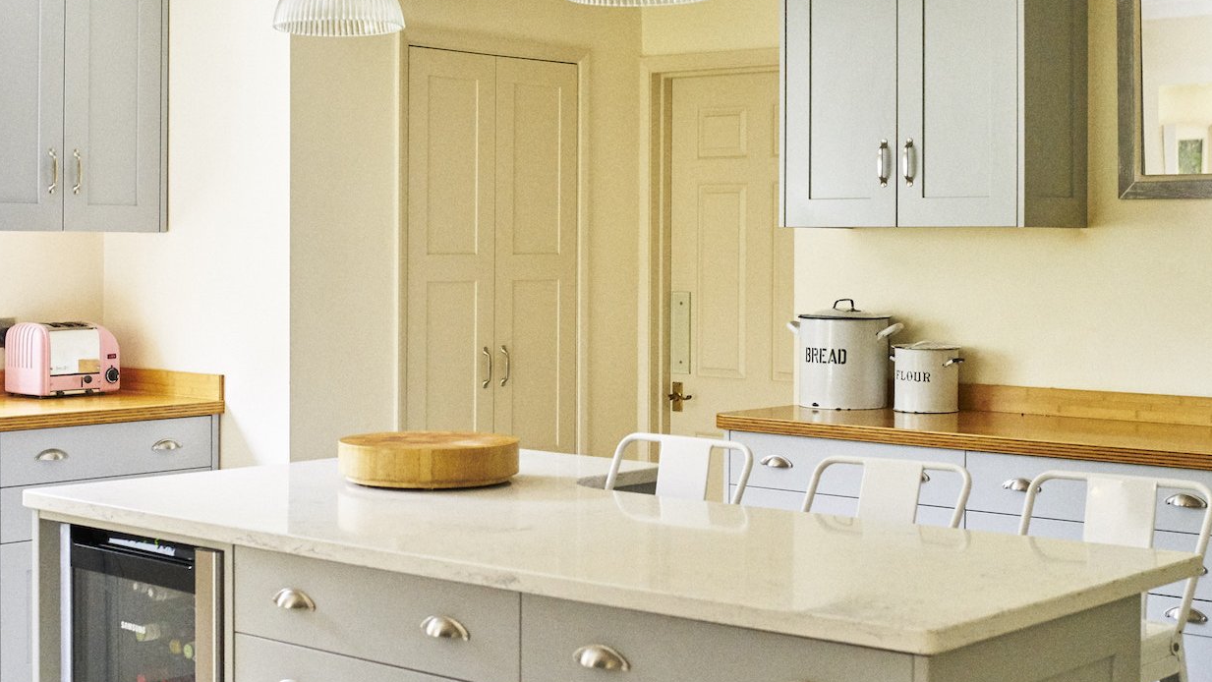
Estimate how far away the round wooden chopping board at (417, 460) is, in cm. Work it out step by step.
Edge pixels: (338, 460), (518, 460)
Physical size ≈ 36.6 cm
Apparent size = 518 − 338 = 180 px
Focal length ≈ 1670 px
Distance = focal length × physical size ÷ apparent size = 1670 × 36.6 ÷ 180 = 339.6 cm
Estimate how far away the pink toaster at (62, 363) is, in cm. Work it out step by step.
Edge pixels: (5, 361), (119, 359)
Physical size ≈ 36.9 cm
Apparent size = √((119 − 5)² + (361 − 359)²) = 114 px
Distance = focal length × physical size ÷ apparent size = 1670 × 36.9 ÷ 114 = 540.6 cm
